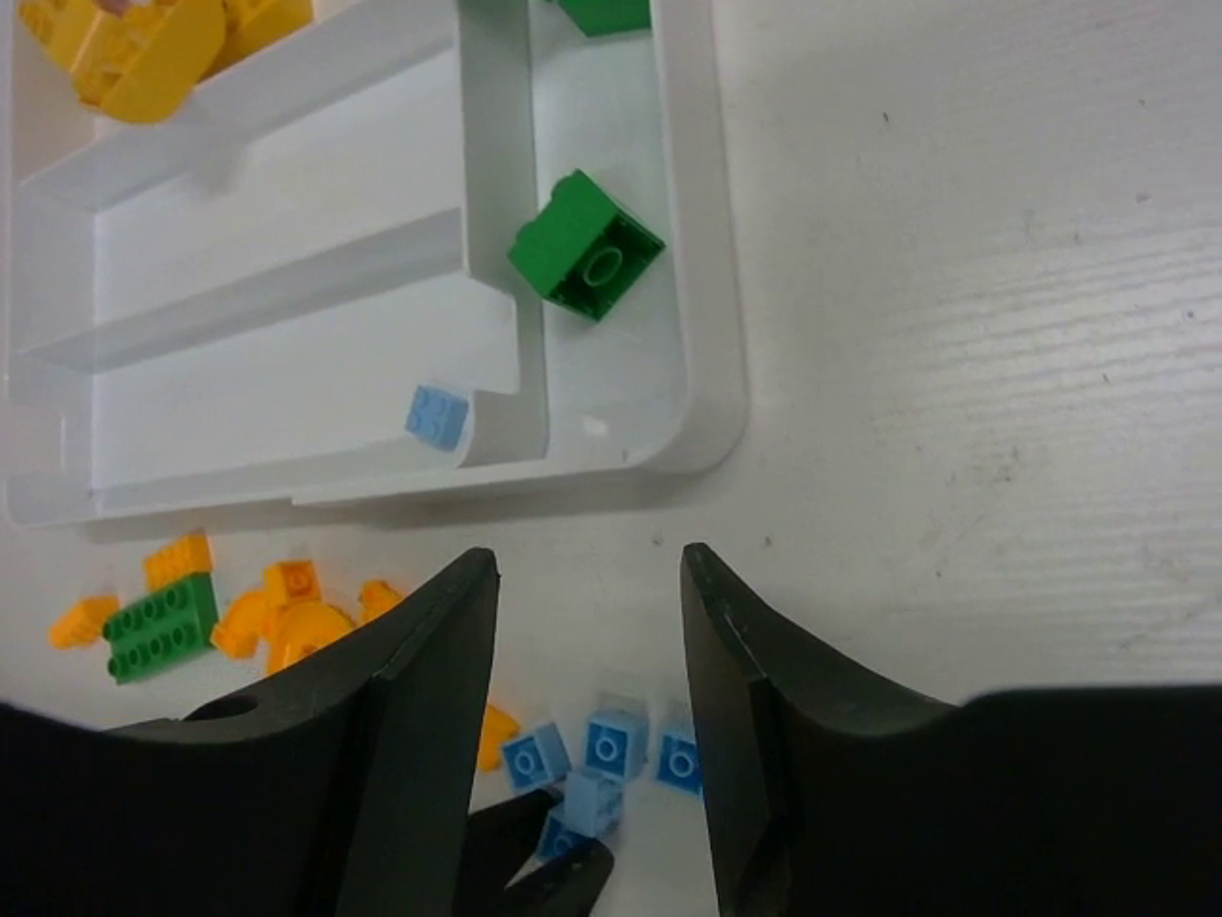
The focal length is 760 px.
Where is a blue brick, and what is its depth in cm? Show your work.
Position in the image: (440, 411)
Opposite edges: (429, 441), (445, 392)
Size in the image = √((445 − 429)² + (441 − 392)²) = 52 px
Physical size ≈ 1.7 cm
Depth = focal length × physical size ÷ size in the image = 760 × 1.7 ÷ 52 = 24.8 cm
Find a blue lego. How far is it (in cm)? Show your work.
Position in the image: (617, 734)
Opposite edges: (610, 775), (621, 711)
Size in the image = √((621 − 610)² + (775 − 711)²) = 65 px
Physical size ≈ 1.8 cm
Depth = focal length × physical size ÷ size in the image = 760 × 1.8 ÷ 65 = 21.0 cm
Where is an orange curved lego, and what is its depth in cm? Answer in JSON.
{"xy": [312, 625], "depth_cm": 27.3}
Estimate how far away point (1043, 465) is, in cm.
17.7
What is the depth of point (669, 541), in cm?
22.0
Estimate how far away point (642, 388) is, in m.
0.224
